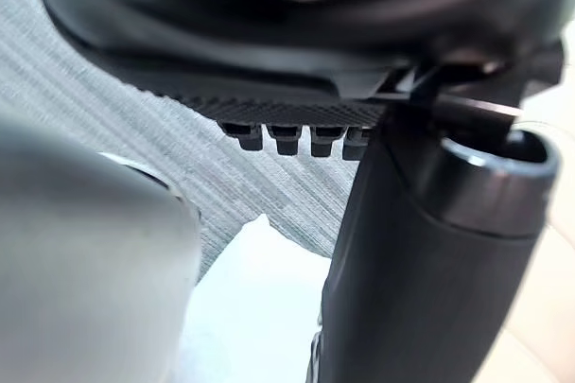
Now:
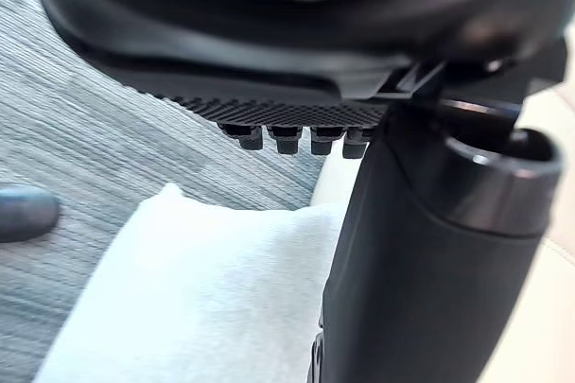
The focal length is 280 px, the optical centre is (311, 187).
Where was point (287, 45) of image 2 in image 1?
on the gripper
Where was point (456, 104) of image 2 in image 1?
moved
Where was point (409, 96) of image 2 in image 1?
on the gripper
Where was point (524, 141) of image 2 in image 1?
on the gripper
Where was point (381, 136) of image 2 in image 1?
on the gripper
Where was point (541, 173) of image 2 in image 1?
on the gripper
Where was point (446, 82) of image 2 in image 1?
on the gripper
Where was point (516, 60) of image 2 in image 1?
on the gripper
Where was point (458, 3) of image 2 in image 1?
on the gripper
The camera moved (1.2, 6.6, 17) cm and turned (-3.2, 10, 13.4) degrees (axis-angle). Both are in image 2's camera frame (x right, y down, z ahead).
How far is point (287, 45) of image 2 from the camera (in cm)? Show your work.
In image 1: it moves with the camera, so can't triangulate
Depth by eye ≈ 4.7 cm
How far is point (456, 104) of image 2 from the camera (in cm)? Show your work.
In image 1: it moved, so can't triangulate
Depth by eye ≈ 5.0 cm
